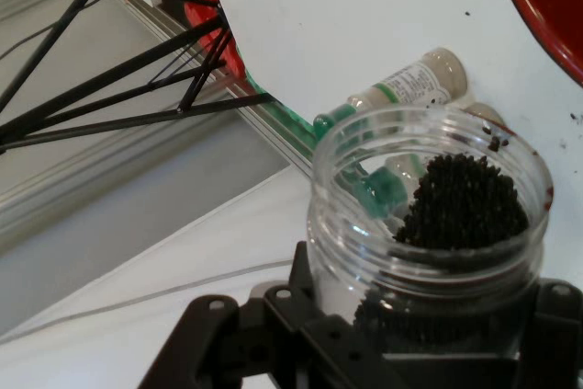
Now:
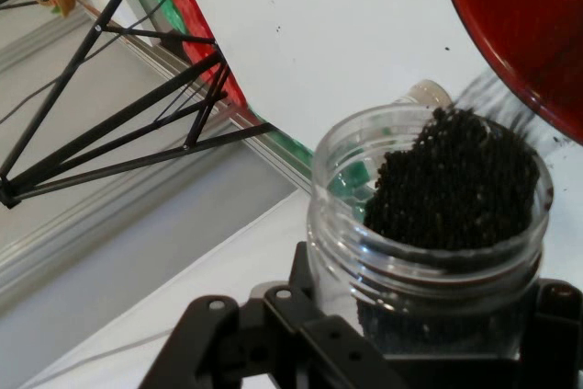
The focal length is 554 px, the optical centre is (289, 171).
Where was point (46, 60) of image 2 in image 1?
[42, 14]
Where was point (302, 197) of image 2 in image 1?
[295, 174]
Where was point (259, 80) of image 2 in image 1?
[261, 46]
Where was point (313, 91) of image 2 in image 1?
[317, 59]
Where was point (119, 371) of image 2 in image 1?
[95, 332]
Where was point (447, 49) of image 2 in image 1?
[467, 14]
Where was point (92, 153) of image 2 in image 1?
[82, 109]
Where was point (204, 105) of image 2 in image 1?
[200, 72]
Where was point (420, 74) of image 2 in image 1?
[434, 42]
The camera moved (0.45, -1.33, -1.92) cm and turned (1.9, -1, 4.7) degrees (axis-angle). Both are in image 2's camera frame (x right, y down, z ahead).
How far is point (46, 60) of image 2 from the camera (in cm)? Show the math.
In image 1: (42, 14)
Lens distortion: small
Corrected for the turn = (42, 14) rotated by (-1.9, 1, -4.7) degrees = (44, 55)
Parallax in y = 55 - 60 = -5 px, too small to triangulate
Depth by eye ≈ 232.9 cm
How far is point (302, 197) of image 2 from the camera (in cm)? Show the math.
In image 1: (295, 174)
Lens distortion: small
Corrected for the turn = (295, 174) rotated by (-1.9, 1, -4.7) degrees = (306, 191)
Parallax in y = 191 - 197 = -6 px, too small to triangulate
Depth by eye ≈ 104.5 cm
